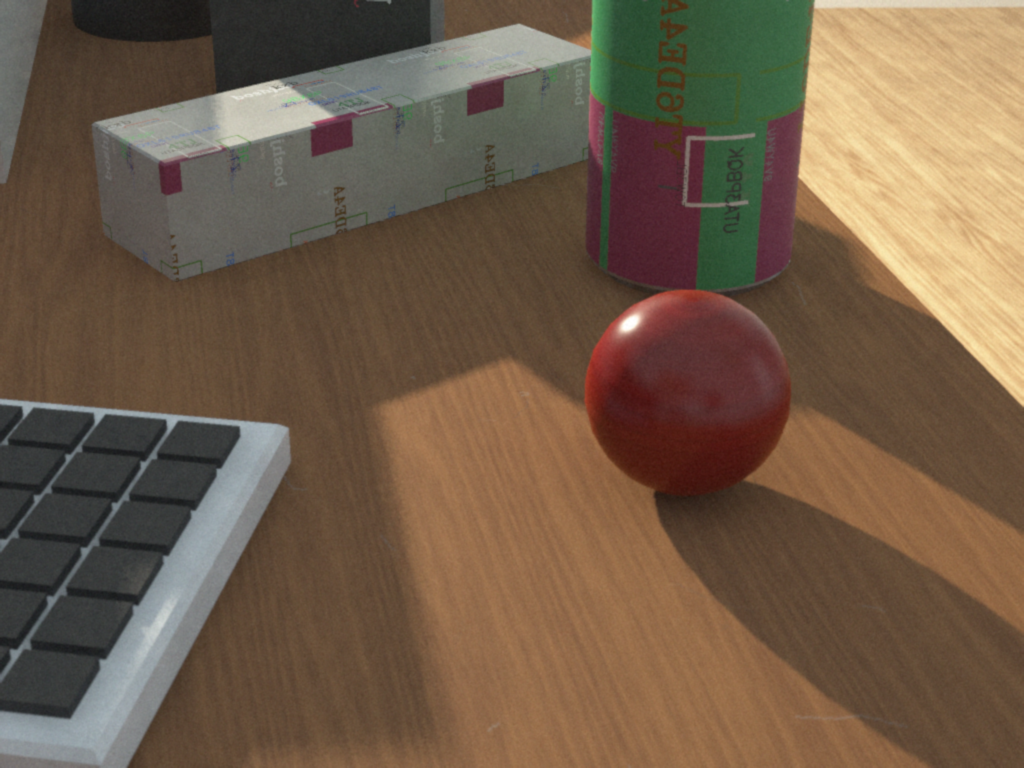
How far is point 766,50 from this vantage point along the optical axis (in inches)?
19.74

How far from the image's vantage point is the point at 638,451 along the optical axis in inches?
16.38

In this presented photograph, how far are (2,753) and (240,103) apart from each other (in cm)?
29.2

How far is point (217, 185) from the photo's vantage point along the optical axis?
542mm

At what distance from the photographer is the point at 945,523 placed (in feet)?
1.405

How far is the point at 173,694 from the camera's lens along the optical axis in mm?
367

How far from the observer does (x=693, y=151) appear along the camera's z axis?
0.512 m

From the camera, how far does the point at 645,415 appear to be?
411mm

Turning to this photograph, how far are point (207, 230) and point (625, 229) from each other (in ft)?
0.428

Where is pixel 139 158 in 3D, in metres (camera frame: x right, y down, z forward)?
(-0.115, -0.070, 0.538)

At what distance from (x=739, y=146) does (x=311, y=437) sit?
155mm

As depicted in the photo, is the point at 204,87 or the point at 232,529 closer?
the point at 232,529

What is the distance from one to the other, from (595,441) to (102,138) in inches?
7.93

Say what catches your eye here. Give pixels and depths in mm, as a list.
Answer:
- box (339,148): 567 mm

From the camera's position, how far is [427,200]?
59.9 centimetres

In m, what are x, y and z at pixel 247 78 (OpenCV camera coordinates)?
(-0.098, -0.113, 0.645)

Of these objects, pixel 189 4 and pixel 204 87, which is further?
pixel 189 4

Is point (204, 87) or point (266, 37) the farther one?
point (204, 87)
